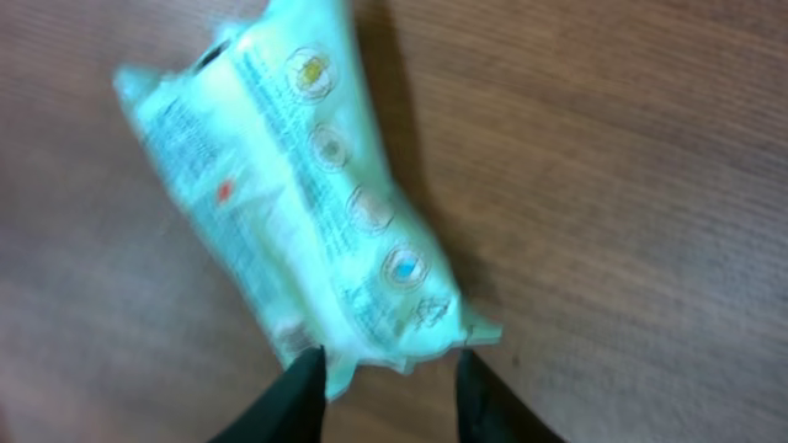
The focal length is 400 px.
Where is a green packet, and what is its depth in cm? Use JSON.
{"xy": [255, 127], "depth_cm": 11.2}
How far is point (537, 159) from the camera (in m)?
0.128
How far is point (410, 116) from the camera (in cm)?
13.1
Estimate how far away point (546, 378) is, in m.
0.145
